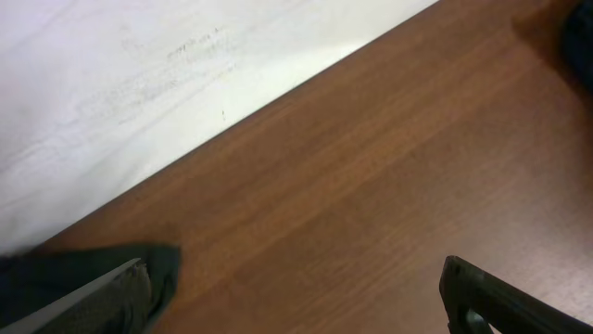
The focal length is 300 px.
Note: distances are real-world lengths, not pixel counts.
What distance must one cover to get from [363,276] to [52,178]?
31.6 cm

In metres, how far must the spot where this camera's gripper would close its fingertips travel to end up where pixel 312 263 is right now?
0.239

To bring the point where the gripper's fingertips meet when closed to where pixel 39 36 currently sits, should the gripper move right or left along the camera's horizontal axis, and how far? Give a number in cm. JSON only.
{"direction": "left", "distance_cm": 15.1}

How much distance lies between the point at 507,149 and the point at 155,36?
378 millimetres

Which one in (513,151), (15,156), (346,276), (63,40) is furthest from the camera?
(513,151)

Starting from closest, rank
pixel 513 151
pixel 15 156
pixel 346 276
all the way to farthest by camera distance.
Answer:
pixel 15 156, pixel 346 276, pixel 513 151

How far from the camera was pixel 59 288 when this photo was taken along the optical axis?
30.0 centimetres

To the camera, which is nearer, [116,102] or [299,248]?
[116,102]

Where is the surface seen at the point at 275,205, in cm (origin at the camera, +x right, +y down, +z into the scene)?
(-2.5, 4.3, 34.4)

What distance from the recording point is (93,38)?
0.193 meters

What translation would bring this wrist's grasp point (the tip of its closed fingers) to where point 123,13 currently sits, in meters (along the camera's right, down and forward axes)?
(-0.111, -0.133, 0.096)

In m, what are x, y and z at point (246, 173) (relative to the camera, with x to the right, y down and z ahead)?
(-0.060, 0.006, 0.357)

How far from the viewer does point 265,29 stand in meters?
0.273

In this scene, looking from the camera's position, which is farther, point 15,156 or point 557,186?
point 557,186

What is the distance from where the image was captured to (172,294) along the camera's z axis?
1.021 feet

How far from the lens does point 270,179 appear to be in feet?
1.160

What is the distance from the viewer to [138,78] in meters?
0.238

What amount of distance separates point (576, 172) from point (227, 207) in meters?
0.396

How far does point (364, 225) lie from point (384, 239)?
0.026 metres

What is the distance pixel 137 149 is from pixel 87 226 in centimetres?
12.6

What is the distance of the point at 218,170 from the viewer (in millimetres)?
361

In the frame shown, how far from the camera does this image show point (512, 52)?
38.4 cm

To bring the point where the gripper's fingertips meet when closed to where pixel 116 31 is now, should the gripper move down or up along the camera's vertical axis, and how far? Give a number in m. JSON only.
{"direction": "up", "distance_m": 0.124}

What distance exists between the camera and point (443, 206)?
0.332 meters

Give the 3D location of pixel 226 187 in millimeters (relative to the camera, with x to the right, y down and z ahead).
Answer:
(-83, 24, 354)

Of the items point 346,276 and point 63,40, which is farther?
point 346,276

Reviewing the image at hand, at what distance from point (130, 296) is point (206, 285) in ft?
0.855
